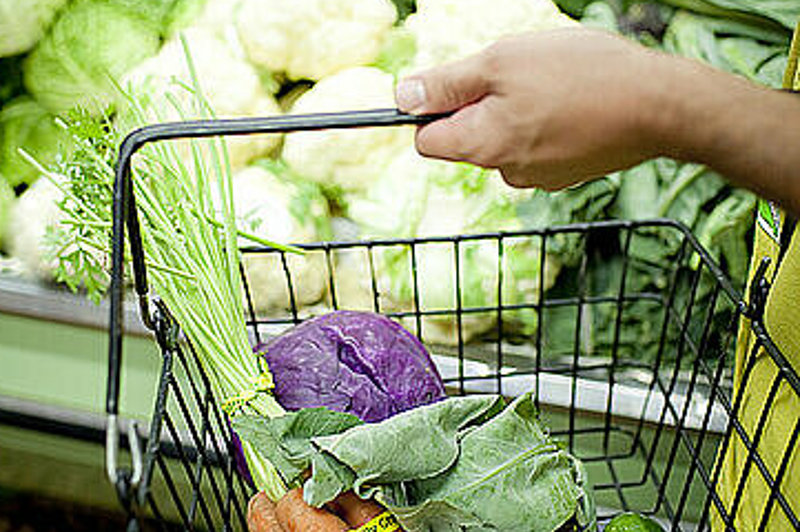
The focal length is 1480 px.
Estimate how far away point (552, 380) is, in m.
1.201
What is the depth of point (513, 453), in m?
0.842
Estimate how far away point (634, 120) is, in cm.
68.5
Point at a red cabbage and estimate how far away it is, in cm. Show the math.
Location: (353, 366)
Edges: (267, 357), (442, 380)
Size in the image = √((442 - 267)² + (380 - 357)²) = 177 px
True size ≈ 11.1 cm
Distance = focal length · true size / size in the image = 1480 · 11.1 / 177 = 92.8 cm
